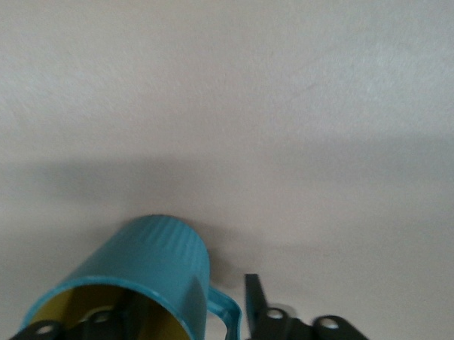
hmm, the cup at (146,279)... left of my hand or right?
That's left.
